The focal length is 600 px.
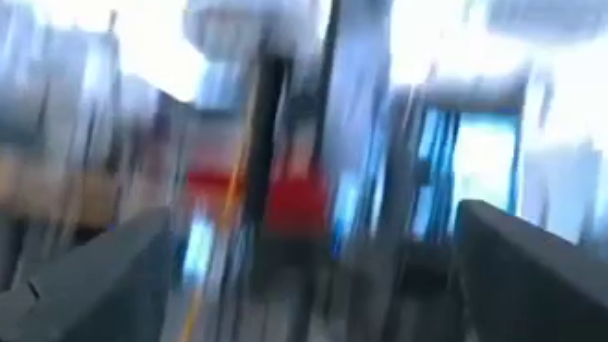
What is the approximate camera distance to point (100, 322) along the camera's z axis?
2.75 inches

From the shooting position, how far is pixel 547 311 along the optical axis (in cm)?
8.2

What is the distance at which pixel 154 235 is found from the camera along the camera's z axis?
0.09 metres

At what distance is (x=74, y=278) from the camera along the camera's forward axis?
7.2 cm

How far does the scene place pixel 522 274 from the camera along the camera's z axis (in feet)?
0.29

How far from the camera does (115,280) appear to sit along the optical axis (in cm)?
7.4

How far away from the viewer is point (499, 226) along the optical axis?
0.10 meters

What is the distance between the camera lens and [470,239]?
0.339ft

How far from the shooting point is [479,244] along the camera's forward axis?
10.0 centimetres
